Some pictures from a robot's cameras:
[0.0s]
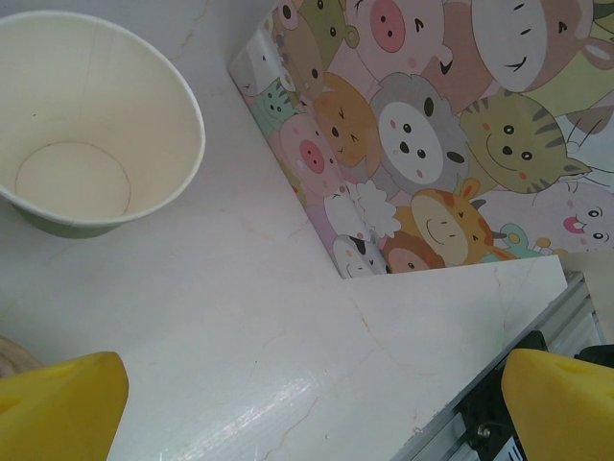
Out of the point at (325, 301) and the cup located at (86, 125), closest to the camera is the cup located at (86, 125).
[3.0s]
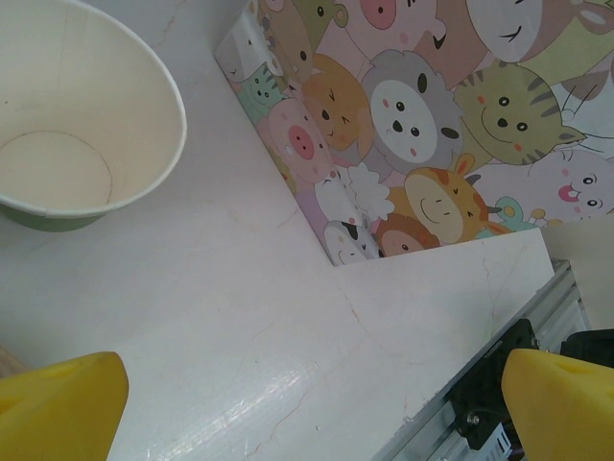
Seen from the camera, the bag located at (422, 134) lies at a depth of eight inches.
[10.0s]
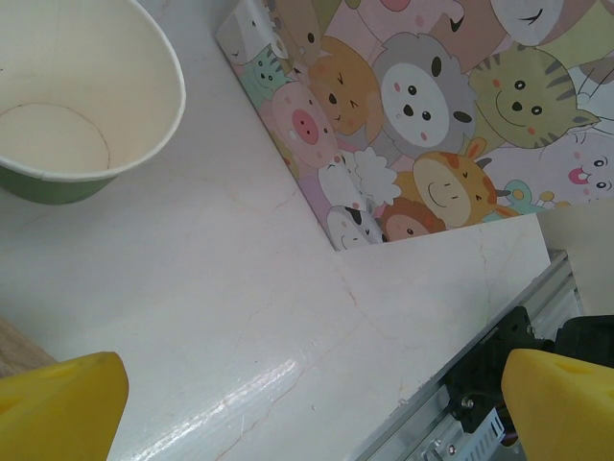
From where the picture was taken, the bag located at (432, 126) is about nine inches away.
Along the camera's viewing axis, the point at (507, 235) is twenty-one inches out.
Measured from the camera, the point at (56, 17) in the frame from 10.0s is six inches away.
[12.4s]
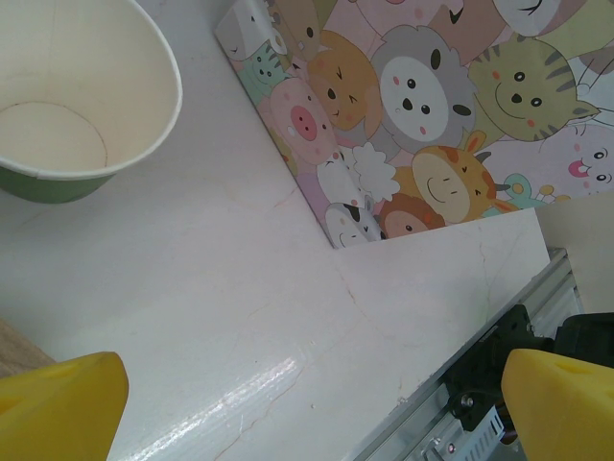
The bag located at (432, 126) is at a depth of nine inches.
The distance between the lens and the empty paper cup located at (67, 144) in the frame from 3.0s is nine inches.
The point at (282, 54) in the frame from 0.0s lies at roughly eleven inches from the camera.
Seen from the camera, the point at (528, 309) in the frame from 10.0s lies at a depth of twenty-one inches.
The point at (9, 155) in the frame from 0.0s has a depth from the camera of eight inches.
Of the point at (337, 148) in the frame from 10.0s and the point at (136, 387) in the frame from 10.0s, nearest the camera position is the point at (136, 387) in the frame from 10.0s.
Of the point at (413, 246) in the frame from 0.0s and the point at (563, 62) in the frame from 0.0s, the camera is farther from the point at (413, 246) in the frame from 0.0s.
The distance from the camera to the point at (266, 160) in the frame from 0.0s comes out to thirteen inches.
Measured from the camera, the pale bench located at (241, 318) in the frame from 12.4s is eleven inches away.
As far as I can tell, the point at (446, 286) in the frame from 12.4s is seventeen inches from the camera.
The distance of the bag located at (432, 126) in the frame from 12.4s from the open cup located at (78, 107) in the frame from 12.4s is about eight inches.
